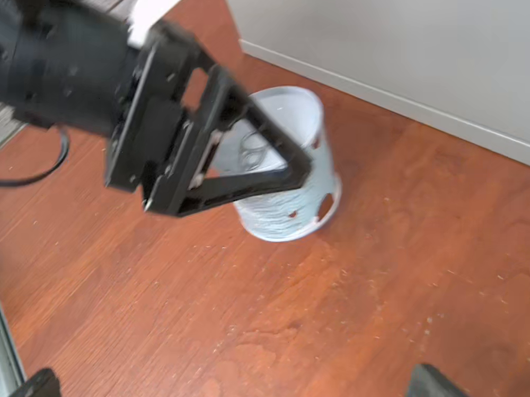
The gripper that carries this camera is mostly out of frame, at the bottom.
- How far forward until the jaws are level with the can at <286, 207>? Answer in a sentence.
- I'd say 11.9 cm.
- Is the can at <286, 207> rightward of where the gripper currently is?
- Yes
